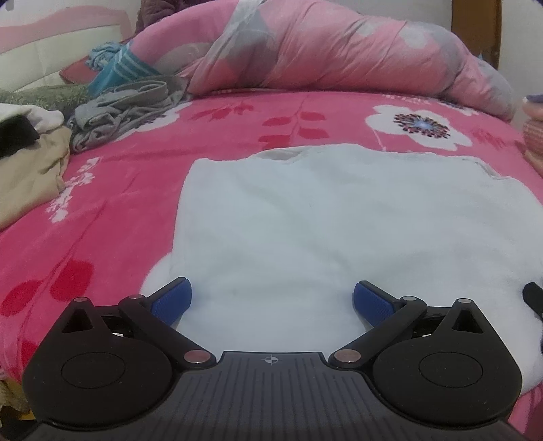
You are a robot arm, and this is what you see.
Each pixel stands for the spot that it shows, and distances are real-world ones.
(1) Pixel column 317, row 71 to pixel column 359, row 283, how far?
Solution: roughly 560 mm
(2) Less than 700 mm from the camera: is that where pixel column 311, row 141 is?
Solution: yes
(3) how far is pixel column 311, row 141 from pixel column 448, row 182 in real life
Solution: roughly 196 mm
